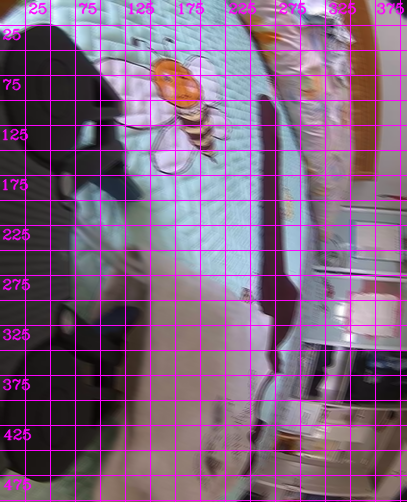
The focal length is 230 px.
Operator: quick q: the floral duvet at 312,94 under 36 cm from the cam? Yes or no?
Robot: No
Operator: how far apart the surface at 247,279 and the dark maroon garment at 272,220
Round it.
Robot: About 13 cm
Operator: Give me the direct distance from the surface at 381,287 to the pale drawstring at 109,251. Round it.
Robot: About 262 cm
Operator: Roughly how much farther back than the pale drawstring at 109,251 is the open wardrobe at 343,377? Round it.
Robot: About 171 cm
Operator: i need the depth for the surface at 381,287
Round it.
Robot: About 179 cm
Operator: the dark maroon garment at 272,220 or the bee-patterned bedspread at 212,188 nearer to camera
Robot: The bee-patterned bedspread
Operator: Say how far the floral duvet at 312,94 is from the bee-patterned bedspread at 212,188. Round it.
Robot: About 56 cm
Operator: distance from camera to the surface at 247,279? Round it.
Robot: About 34 cm
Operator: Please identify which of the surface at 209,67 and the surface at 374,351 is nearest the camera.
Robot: The surface at 209,67
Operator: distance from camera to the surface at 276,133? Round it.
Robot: About 43 cm
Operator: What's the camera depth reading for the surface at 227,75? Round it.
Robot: About 26 cm
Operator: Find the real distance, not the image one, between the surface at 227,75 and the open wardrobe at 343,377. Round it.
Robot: About 274 cm
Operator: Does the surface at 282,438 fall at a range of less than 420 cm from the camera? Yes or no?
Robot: Yes
